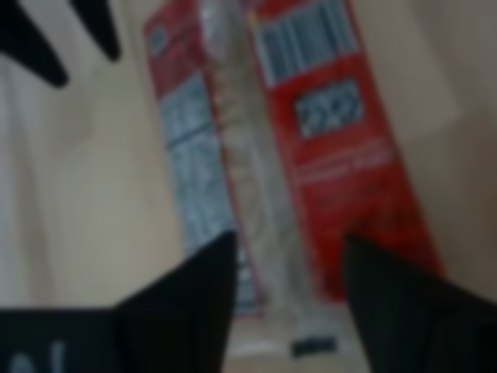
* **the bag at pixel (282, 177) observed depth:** 0.14 m
